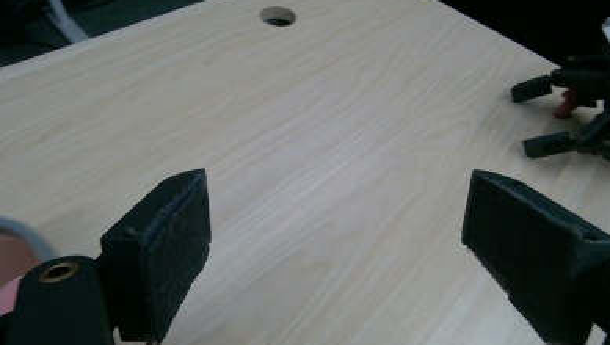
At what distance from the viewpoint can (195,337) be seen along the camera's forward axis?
228mm

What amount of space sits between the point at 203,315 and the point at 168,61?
0.907 feet

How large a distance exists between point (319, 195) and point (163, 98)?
7.43 inches

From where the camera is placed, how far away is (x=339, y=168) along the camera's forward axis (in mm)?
322

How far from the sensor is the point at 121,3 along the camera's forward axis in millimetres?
1578

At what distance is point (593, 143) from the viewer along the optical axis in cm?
31.8

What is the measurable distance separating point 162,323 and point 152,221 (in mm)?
21

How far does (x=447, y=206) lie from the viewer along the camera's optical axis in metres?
0.312

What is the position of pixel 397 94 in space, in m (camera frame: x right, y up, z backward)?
(0.108, 0.091, -0.395)

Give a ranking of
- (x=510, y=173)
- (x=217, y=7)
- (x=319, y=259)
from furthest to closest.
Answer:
(x=217, y=7) > (x=510, y=173) > (x=319, y=259)

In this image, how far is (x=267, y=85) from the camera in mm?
376

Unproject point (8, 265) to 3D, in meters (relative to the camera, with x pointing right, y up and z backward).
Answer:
(-0.163, -0.051, -0.188)

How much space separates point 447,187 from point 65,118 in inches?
14.45

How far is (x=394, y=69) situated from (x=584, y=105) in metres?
0.221

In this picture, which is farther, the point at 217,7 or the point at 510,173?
the point at 217,7

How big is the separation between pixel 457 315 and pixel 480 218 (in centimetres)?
20.4

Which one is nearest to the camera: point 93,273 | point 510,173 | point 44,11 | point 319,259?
point 93,273

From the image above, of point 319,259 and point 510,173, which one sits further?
point 510,173

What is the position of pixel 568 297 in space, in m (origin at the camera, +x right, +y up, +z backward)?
(0.052, -0.025, -0.066)

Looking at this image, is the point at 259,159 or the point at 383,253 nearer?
the point at 383,253

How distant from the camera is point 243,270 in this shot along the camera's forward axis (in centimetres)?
25.7

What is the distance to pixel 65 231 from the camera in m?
0.257

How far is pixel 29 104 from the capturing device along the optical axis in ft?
1.049
